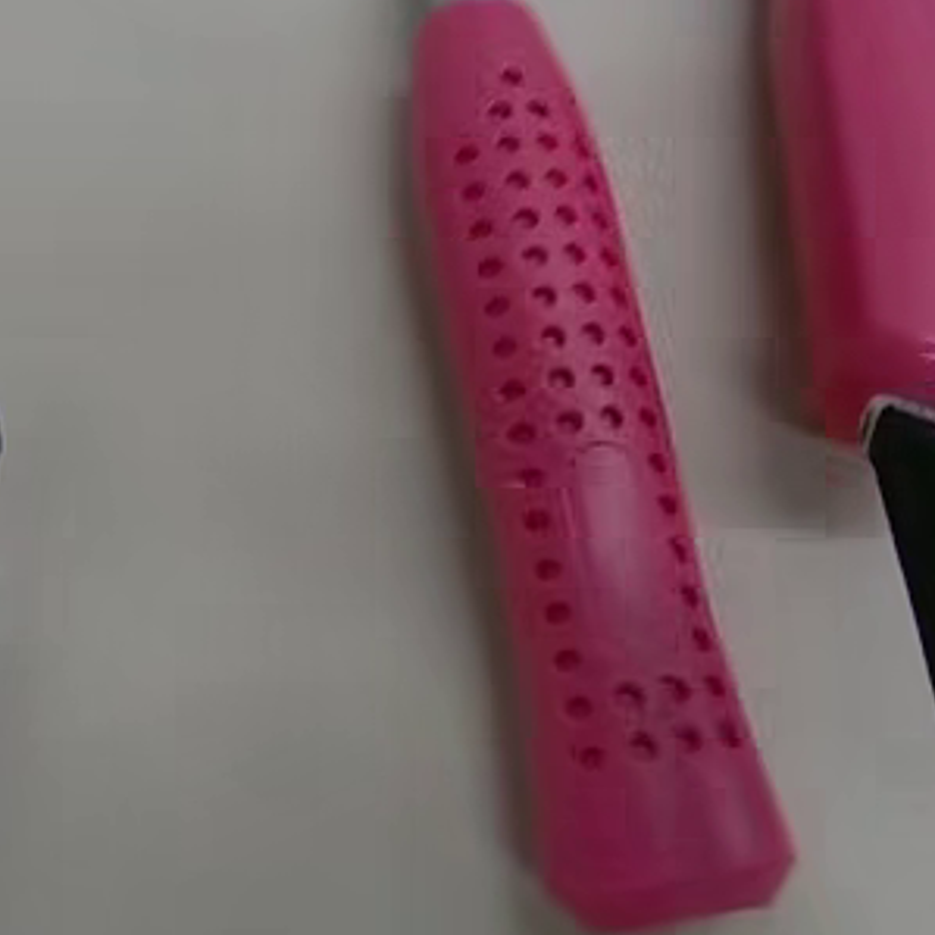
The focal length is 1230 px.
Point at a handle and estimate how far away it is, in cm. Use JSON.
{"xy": [658, 814], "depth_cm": 11.2}
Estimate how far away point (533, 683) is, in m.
0.121
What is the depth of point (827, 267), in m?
0.136
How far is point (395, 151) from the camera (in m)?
0.153
